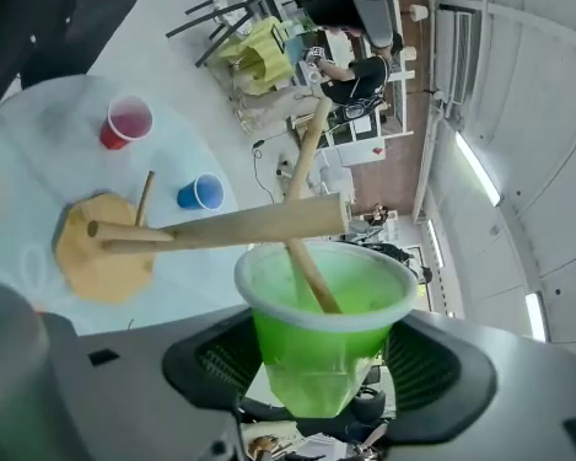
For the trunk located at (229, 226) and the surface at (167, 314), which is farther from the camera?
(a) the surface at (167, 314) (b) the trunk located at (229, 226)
a
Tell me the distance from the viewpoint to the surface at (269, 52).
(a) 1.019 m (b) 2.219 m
a
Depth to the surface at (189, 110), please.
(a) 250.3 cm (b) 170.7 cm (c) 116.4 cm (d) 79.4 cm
c
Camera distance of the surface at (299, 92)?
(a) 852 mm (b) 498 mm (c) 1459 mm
c
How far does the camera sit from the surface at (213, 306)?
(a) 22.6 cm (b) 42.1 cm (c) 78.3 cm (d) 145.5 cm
b
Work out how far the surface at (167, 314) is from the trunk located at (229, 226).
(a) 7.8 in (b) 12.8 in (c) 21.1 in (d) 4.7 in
b
